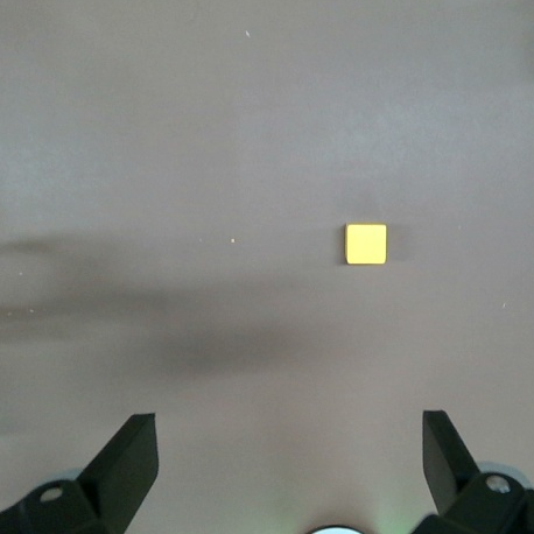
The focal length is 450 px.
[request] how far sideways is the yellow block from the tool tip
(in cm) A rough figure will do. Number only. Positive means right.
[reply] 7
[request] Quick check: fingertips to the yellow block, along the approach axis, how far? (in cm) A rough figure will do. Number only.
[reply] 43
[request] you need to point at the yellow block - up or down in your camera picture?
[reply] up
